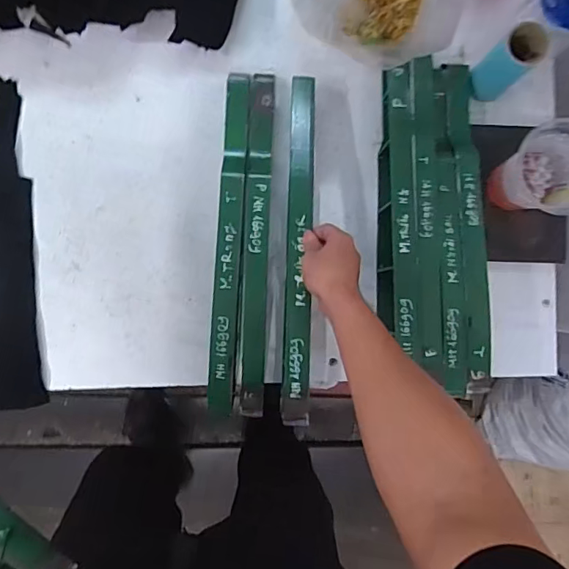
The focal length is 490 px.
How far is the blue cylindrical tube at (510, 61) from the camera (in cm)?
67.0
